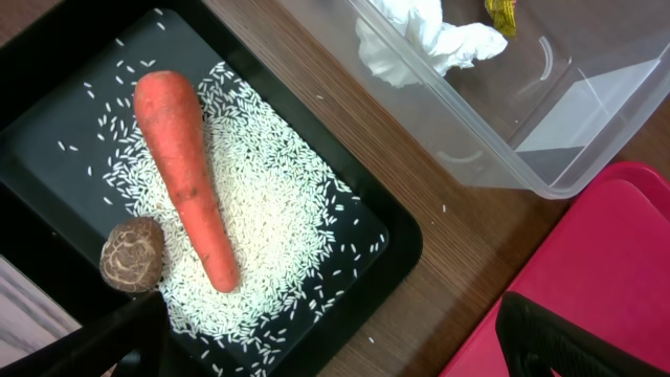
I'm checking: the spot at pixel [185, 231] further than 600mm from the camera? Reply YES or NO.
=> NO
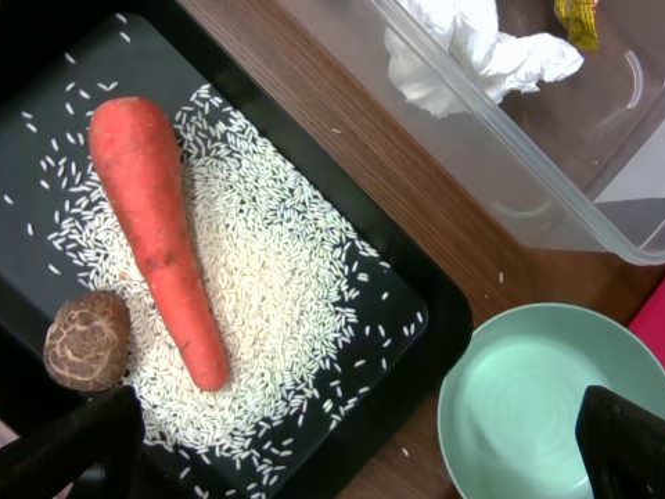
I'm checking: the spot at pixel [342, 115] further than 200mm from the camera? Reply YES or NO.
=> YES
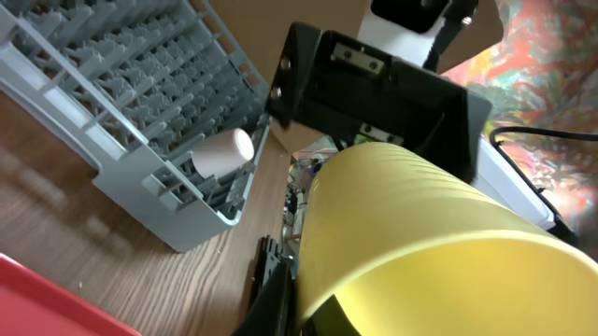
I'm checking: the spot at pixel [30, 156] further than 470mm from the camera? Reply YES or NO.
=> NO
